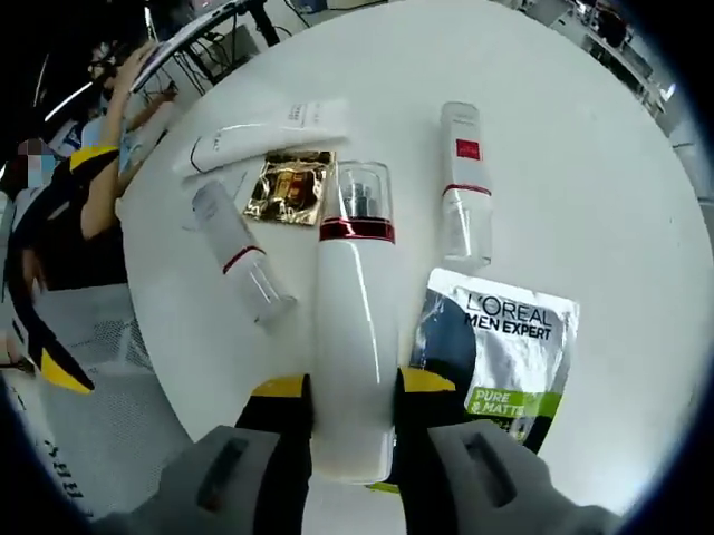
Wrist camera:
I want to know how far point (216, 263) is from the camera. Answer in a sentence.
The estimated depth of point (216, 263) from the camera is 171 millimeters.
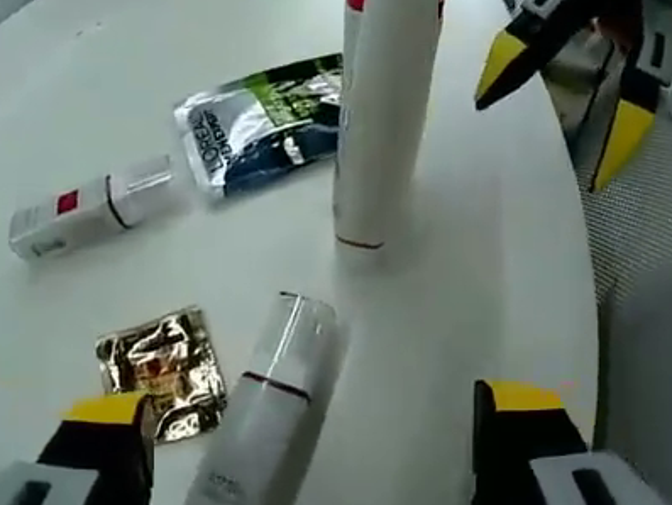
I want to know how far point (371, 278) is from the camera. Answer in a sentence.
The estimated depth of point (371, 278) from the camera is 190 millimeters.
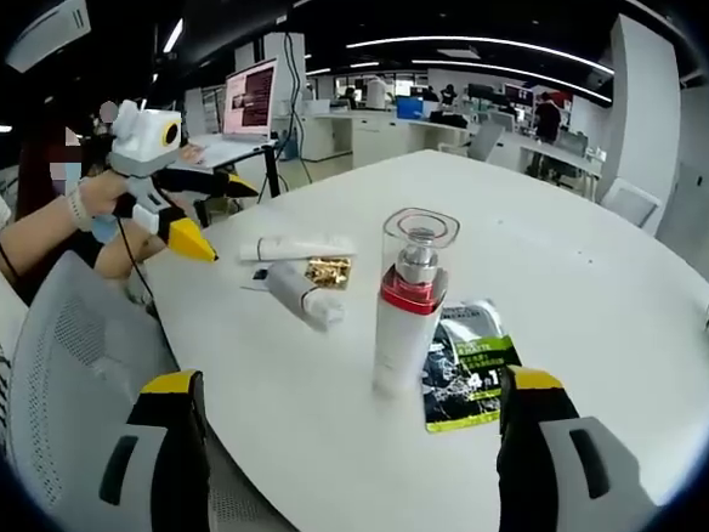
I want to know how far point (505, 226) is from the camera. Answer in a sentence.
The estimated depth of point (505, 226) from the camera is 478 millimeters.
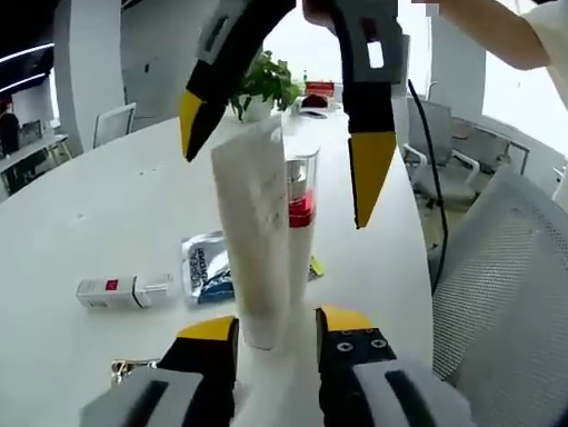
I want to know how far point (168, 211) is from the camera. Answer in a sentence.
The estimated depth of point (168, 211) from the camera is 369 millimeters.
